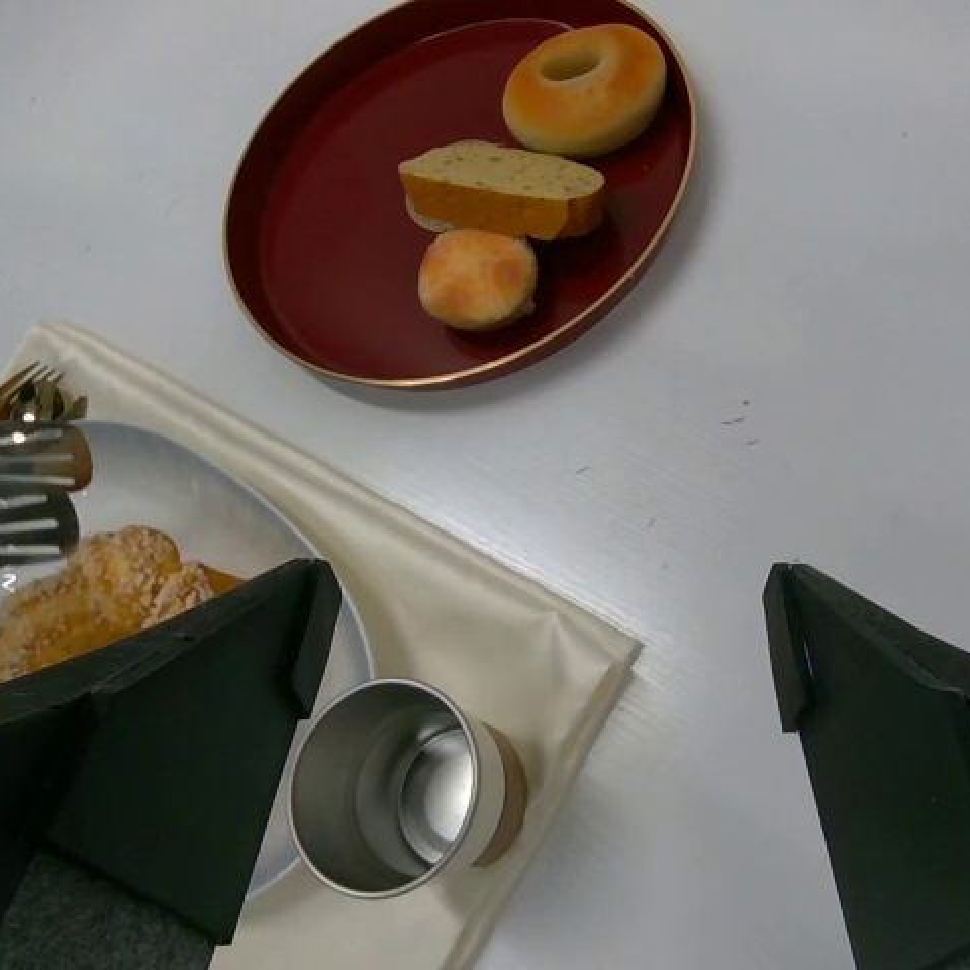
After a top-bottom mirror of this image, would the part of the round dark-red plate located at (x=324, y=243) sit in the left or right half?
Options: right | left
left

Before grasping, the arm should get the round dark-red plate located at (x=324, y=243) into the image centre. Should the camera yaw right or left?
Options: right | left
left

